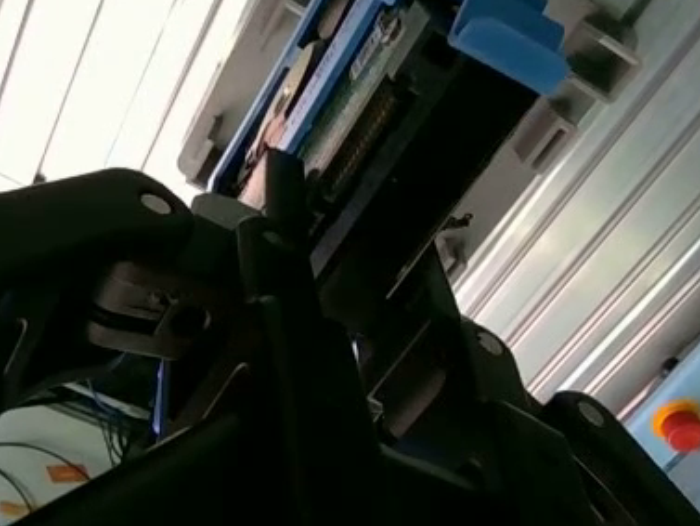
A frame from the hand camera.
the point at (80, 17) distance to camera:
438 millimeters.
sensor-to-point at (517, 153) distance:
473 millimeters.
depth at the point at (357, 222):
142 millimeters.
